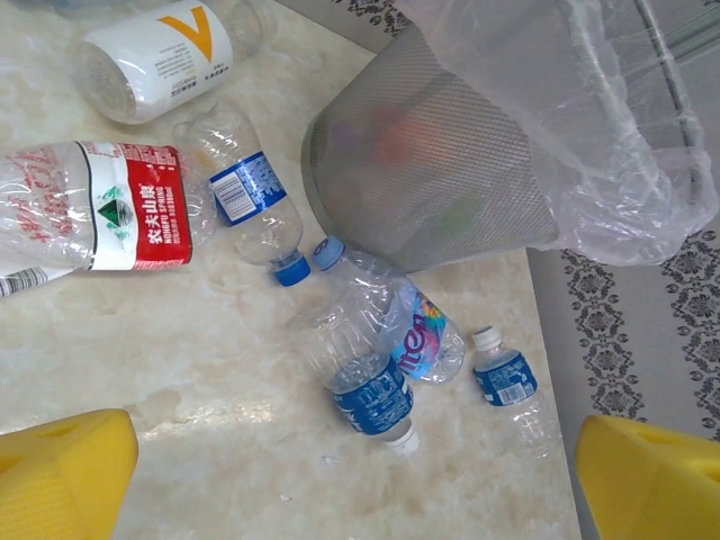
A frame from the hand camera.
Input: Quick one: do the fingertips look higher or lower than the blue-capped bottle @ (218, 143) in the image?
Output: In the image, the fingertips appear lower than the blue-capped bottle @ (218, 143).
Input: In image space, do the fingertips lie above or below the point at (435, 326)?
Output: The fingertips appear below the point at (435, 326) in the photo.
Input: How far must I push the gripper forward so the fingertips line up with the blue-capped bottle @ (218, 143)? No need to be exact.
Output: It's 0.28 m.
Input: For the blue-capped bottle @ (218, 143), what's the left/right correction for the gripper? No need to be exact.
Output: For the blue-capped bottle @ (218, 143): 0.11 m left.
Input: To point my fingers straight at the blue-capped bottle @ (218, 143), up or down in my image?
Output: Nudge it up.
